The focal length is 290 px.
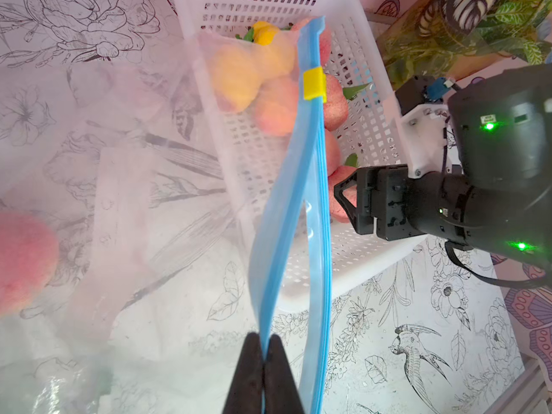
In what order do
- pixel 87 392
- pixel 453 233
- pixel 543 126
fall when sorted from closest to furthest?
pixel 543 126
pixel 453 233
pixel 87 392

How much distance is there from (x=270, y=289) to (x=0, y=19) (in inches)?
15.37

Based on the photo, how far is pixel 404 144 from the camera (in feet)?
1.285

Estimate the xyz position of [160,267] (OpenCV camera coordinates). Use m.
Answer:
(-0.127, 0.062, 0.315)

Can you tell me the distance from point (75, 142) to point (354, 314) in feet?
1.347

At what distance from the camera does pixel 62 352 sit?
265mm

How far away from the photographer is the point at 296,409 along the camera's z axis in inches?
2.71

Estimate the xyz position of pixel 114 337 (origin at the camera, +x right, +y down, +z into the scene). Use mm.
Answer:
(-160, 120, 286)

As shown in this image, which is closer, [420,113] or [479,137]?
[479,137]

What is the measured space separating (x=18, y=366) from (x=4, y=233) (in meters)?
0.110

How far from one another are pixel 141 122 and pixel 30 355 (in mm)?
237

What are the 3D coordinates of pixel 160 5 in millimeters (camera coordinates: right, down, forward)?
(-153, -250, 358)

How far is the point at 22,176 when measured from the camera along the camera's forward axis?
266 millimetres

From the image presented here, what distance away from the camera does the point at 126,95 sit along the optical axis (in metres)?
0.322

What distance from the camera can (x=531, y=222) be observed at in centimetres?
18.8

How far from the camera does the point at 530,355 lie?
0.633 metres

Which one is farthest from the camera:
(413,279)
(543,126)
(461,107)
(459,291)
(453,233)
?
(459,291)

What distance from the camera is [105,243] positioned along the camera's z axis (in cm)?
29.3

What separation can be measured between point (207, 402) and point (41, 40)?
407 millimetres

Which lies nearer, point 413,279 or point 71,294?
point 71,294

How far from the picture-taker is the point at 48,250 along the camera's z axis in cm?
26.9

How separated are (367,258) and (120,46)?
36.9cm
